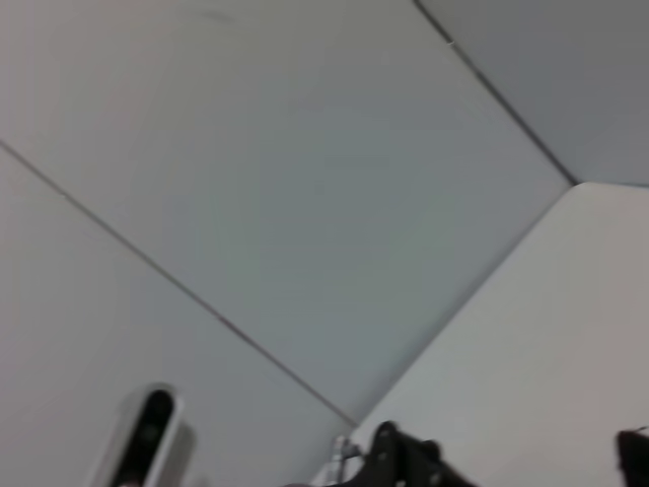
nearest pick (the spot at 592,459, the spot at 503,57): the spot at 592,459
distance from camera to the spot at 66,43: 22.6 inches
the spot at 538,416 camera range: 20.6 inches
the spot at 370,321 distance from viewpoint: 27.9 inches
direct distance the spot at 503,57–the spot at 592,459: 14.9 inches
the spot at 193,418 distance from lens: 26.7 inches
